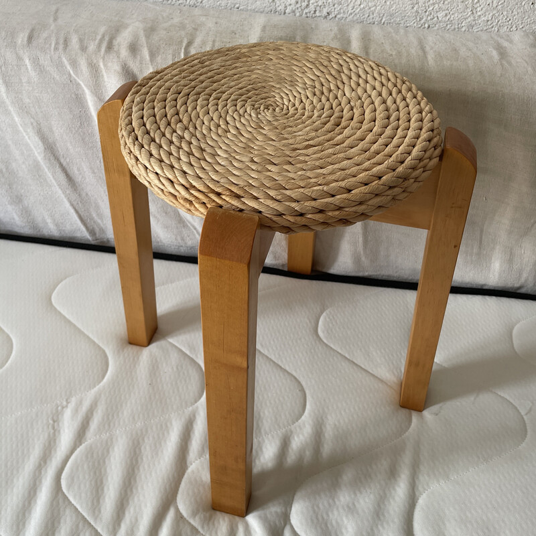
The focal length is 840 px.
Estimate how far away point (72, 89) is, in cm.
118.0
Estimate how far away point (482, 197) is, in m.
1.18
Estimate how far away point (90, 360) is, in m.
1.14
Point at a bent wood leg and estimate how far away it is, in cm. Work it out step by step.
Position in the image: (230, 348)
Edge pixels: (230, 211), (230, 511)
Apparent size = 511 - 211 = 300 px
Actual size ≈ 30.0 cm
Depth = focal length * actual size / apparent size = 840 * 30.0 / 300 = 84.0 cm
